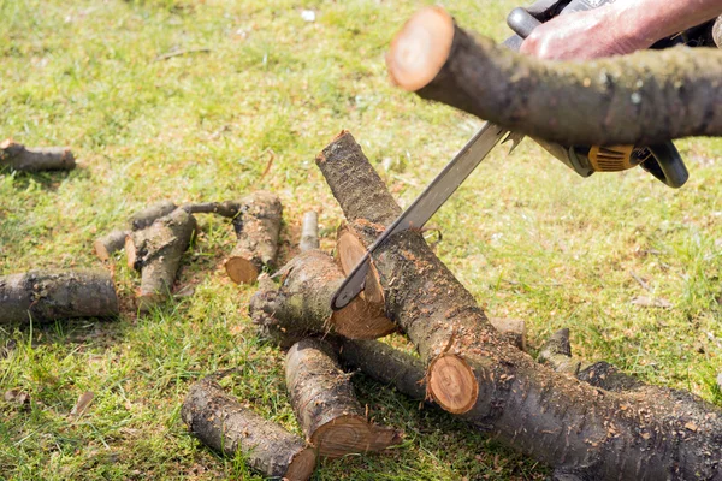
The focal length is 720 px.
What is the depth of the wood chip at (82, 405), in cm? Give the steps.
Edge pixels: (90, 391), (74, 417)
Real size ≈ 13.4 cm
Size in the image = √((90 - 74)² + (417 - 391)²) = 31 px
Depth = focal length × real size / size in the image = 720 × 13.4 / 31 = 311.2 cm
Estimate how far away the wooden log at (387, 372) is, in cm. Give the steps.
Edge pixels: (340, 342), (424, 384)
Real size ≈ 41.9 cm
Size in the image = √((424 - 340)² + (384 - 342)²) = 94 px
Depth = focal length × real size / size in the image = 720 × 41.9 / 94 = 320.9 cm
